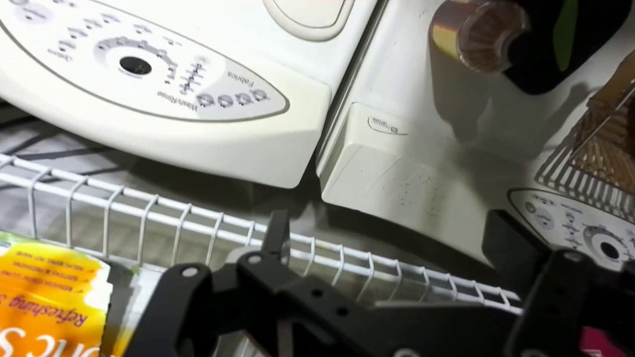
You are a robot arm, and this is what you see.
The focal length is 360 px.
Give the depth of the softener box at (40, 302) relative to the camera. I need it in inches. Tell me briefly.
7.9 in.
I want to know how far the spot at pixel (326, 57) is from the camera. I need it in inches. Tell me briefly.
Estimated at 19.6 in.
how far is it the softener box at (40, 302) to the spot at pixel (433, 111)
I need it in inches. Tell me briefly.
They're about 19.4 in apart.
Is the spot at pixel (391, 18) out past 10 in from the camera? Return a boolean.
True
